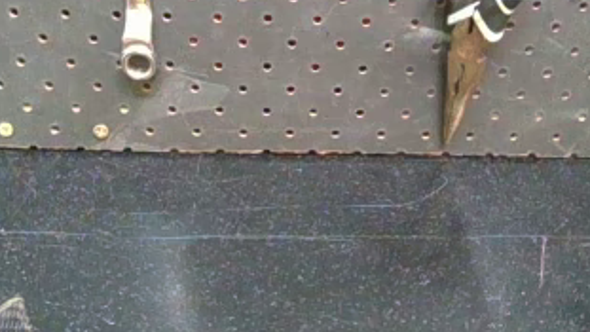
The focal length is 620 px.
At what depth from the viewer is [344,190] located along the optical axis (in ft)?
1.098

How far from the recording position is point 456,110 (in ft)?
1.116

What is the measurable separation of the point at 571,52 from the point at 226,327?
23.1 cm

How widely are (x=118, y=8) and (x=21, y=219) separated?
115 mm

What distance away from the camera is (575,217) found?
325 mm

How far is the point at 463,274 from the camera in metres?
0.294

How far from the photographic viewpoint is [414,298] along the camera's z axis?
28.2 centimetres

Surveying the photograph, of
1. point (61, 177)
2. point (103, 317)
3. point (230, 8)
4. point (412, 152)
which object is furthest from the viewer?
point (412, 152)

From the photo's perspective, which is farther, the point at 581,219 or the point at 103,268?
the point at 581,219

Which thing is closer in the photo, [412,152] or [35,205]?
[35,205]

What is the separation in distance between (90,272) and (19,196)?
67 mm

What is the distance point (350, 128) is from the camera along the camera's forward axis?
1.141ft

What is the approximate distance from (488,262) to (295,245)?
9.4 cm

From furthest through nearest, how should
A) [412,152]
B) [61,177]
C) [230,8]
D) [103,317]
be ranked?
[412,152] > [61,177] > [230,8] > [103,317]

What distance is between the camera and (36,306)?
0.896ft

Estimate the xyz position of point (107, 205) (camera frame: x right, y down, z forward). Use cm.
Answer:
(-9.5, 1.9, 31.9)

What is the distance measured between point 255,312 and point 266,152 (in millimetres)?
108

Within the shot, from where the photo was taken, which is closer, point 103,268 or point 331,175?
point 103,268

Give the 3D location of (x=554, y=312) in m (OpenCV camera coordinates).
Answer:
(0.117, 0.065, 0.279)

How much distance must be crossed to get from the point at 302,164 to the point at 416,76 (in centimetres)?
8.0

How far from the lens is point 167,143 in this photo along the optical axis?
0.350 m

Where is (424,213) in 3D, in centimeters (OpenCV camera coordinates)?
(6.8, 2.4, 32.4)

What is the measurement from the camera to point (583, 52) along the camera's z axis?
0.329 metres
